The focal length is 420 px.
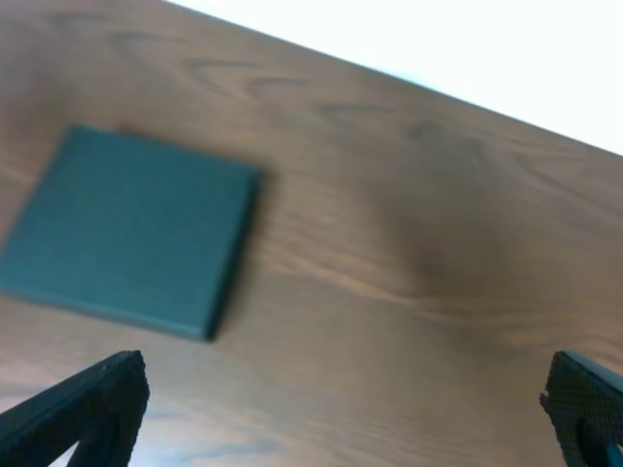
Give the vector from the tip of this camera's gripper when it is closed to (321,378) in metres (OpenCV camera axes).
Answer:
(0.005, 0.125, 0.370)

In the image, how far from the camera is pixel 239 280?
0.498 metres

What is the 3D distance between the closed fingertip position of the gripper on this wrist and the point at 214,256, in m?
0.339

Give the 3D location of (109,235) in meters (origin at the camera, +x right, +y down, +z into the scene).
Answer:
(-0.192, 0.002, 0.416)

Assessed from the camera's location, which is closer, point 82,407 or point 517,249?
point 82,407

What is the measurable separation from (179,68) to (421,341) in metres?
0.494

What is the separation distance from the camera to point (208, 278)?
409 mm

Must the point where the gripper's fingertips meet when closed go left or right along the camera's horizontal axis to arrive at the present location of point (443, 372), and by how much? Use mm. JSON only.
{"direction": "right", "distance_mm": 146}

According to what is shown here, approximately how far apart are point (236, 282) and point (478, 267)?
1.003 feet

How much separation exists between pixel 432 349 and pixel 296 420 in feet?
0.574

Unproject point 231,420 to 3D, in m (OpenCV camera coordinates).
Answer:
(-0.081, 0.194, 0.441)

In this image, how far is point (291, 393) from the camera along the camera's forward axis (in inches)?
17.96

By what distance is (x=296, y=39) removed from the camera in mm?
642

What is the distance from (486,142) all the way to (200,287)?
462 mm

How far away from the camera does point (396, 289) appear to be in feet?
1.680

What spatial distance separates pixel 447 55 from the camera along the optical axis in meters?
0.585

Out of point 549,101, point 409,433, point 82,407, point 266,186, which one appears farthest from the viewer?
point 549,101

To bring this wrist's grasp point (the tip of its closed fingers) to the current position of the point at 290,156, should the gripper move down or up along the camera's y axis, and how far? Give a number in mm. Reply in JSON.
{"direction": "up", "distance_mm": 138}

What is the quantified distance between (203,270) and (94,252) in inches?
4.00

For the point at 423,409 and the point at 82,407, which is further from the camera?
the point at 423,409

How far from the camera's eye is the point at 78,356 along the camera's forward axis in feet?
1.482

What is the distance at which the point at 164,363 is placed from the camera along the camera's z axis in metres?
0.456

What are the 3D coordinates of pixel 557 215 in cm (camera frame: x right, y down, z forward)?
(35.3, -2.5, 57.7)

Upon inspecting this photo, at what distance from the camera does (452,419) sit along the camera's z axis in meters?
0.460

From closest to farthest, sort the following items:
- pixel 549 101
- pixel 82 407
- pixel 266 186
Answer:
pixel 82 407
pixel 266 186
pixel 549 101

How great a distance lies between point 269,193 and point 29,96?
13.12 inches
